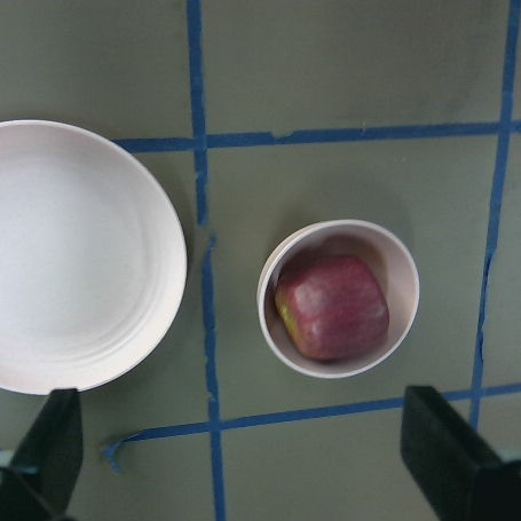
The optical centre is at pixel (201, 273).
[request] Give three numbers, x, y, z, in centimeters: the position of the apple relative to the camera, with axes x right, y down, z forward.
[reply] [8.9, 2.1, 36.8]
